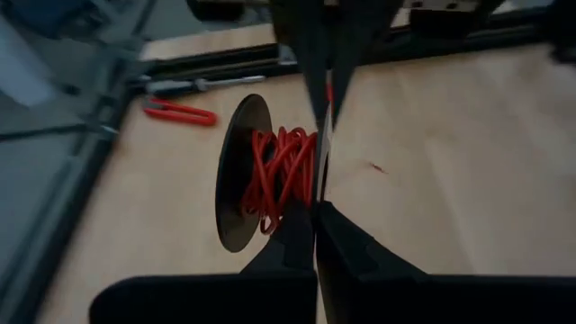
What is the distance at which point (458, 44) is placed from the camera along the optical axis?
1.548 feet

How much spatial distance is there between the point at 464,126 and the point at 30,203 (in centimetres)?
191.7

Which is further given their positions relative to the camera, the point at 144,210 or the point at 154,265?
the point at 144,210

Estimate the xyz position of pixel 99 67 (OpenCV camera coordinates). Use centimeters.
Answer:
(-129.9, -65.9, 196.8)

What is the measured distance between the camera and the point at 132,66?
0.564m

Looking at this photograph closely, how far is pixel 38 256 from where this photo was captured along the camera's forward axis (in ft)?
1.148

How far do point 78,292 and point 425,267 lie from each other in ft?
1.277

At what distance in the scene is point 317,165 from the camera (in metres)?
0.113

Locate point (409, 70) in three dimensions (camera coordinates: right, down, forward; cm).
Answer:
(19.4, -15.3, 47.3)

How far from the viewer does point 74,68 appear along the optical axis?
2.103 m

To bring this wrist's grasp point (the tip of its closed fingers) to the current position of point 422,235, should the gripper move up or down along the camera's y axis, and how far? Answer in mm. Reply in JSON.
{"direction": "down", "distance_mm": 58}

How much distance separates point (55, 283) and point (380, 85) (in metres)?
0.516

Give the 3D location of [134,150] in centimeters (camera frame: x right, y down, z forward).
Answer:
(-24.6, -2.2, 45.9)

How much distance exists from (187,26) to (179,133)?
219.2 centimetres

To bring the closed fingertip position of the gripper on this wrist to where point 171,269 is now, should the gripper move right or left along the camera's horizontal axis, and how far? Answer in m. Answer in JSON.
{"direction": "left", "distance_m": 0.147}

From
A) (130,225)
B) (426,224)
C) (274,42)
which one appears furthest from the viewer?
(274,42)

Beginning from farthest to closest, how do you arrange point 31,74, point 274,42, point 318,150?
1. point 31,74
2. point 274,42
3. point 318,150

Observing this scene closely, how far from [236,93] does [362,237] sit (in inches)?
18.29

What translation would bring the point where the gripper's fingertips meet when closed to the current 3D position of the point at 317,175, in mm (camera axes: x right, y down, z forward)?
(0, -15, 2)

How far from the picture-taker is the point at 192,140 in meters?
0.452

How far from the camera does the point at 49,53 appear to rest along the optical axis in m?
2.298

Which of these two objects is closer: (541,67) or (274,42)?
(541,67)

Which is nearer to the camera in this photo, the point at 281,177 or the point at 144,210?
the point at 281,177

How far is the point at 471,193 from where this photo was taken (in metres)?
0.336

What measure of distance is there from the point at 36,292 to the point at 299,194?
0.384 meters

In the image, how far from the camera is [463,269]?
0.953ft

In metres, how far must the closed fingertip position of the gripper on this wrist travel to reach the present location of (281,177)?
0.021
